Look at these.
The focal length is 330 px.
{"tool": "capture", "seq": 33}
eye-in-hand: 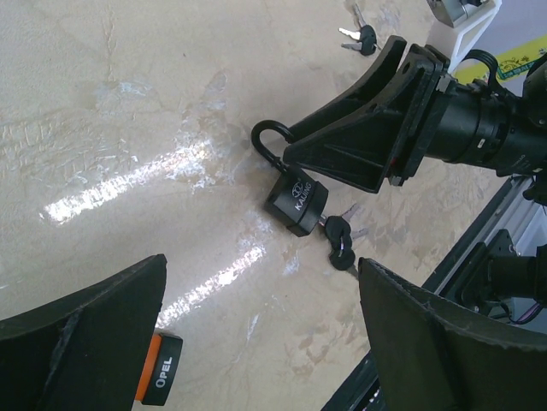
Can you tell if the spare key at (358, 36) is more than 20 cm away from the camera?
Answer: yep
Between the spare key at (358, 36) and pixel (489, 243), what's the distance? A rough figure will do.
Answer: 39 cm
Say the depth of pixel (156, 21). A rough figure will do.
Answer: 28 cm
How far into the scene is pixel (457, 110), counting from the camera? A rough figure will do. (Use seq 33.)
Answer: 24 cm
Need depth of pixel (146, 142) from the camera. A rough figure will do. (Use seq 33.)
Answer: 27 cm
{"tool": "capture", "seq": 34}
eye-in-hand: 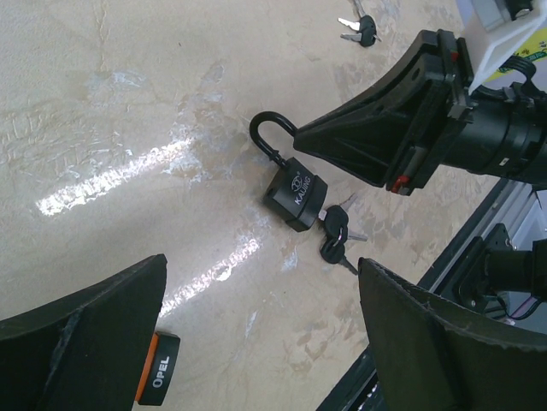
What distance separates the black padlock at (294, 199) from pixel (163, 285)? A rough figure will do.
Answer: 18 cm
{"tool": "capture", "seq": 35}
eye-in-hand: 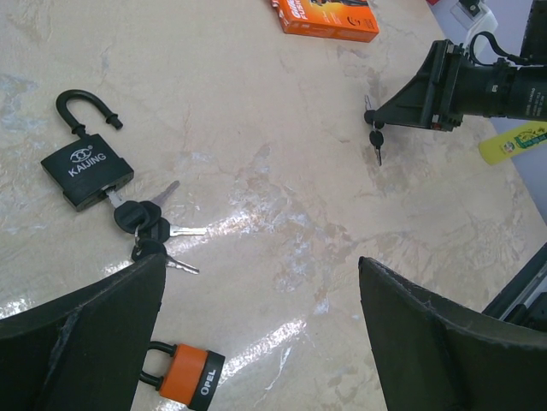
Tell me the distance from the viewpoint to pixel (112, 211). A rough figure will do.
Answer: 30 cm
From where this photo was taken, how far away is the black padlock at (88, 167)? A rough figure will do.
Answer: 28 cm
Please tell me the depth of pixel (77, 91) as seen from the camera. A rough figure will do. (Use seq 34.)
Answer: 23 cm
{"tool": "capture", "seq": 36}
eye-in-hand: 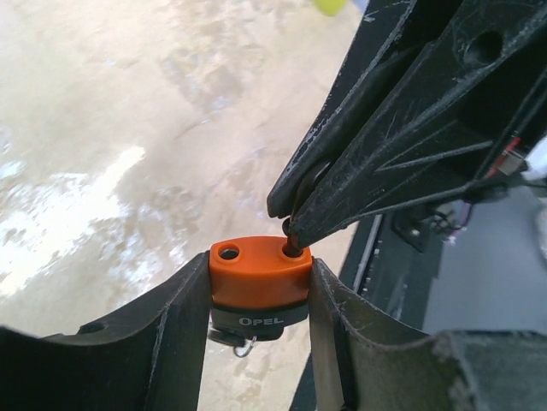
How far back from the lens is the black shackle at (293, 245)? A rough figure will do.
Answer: 13 cm
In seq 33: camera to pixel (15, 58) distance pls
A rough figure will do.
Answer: 22 cm
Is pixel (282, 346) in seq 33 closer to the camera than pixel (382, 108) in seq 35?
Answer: yep
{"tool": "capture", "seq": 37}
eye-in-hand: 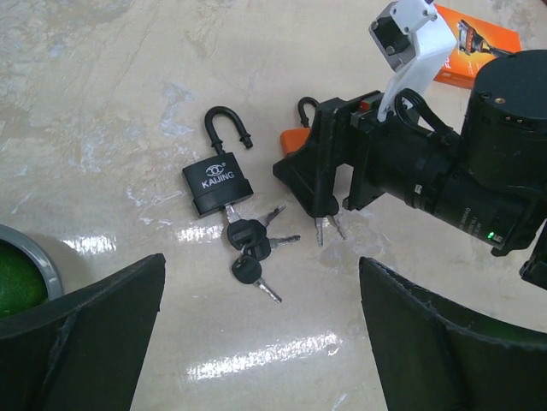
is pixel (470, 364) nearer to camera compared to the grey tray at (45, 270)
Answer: yep
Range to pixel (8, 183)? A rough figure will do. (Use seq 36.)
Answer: 24 cm
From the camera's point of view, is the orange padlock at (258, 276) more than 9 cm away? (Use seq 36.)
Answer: yep
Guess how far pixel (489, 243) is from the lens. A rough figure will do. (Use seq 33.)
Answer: 55 cm
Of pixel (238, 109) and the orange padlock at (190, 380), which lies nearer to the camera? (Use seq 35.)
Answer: the orange padlock at (190, 380)
